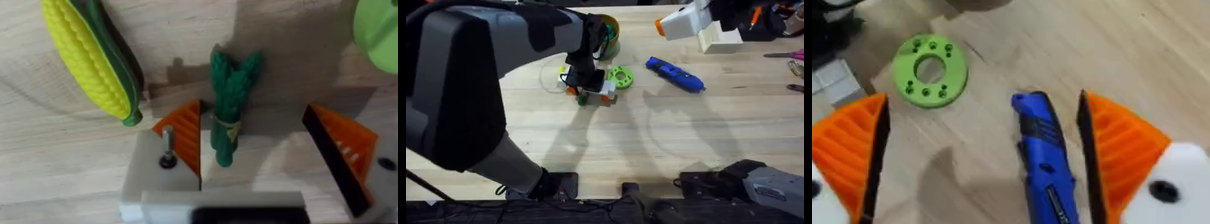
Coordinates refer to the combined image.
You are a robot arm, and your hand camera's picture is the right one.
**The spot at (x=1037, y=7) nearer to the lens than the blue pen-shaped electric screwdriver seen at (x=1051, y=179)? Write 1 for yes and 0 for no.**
0

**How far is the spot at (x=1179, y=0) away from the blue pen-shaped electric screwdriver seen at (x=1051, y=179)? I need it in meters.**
0.307 m

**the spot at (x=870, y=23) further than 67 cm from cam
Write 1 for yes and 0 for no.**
0

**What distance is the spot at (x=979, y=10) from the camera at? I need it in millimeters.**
509 mm

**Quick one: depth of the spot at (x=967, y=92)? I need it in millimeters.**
492 mm

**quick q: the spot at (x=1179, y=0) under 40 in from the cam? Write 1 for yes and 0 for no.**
1

